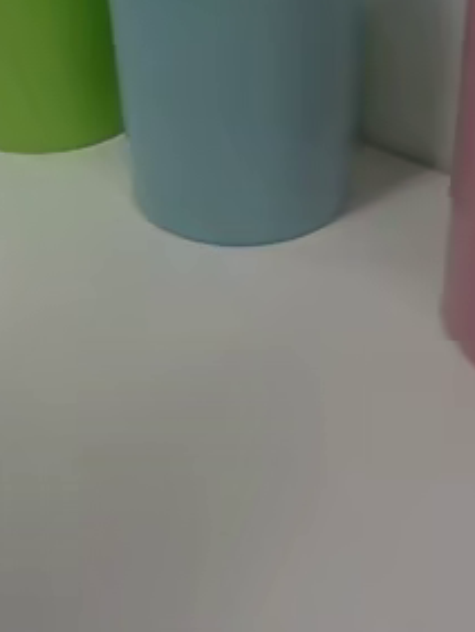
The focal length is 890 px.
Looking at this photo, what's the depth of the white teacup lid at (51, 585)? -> not in view
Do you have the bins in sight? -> yes
